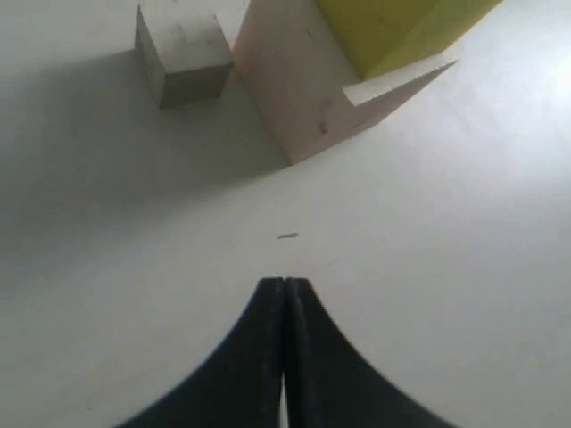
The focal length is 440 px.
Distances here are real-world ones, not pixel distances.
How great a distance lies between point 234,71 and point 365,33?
0.350ft

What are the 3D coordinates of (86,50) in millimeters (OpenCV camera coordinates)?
(-109, -79, 245)

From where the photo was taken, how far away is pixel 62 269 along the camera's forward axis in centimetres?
21.1

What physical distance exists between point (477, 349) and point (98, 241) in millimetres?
233

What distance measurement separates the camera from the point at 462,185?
0.312 metres

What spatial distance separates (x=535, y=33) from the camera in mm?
389

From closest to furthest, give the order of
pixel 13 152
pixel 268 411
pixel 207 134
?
pixel 268 411
pixel 13 152
pixel 207 134

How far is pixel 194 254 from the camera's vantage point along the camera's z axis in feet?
0.770

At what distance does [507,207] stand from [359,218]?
0.122 metres

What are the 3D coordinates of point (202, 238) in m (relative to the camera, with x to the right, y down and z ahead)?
(-0.044, 0.024, 0.238)

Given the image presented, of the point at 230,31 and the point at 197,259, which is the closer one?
the point at 197,259

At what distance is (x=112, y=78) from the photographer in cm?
24.6

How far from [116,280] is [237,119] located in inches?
4.49

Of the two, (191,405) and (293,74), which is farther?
(293,74)

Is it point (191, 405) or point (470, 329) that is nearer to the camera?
point (191, 405)

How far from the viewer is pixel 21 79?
0.229m

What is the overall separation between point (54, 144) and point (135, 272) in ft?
0.252

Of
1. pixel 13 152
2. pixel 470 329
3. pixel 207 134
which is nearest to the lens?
pixel 13 152

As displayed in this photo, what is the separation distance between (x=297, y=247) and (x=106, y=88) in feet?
0.455

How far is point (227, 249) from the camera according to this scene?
0.241 metres

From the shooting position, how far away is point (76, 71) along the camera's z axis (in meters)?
0.240

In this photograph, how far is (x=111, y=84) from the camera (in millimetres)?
244

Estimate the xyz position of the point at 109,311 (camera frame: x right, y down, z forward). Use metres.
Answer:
(-0.084, 0.057, 0.213)
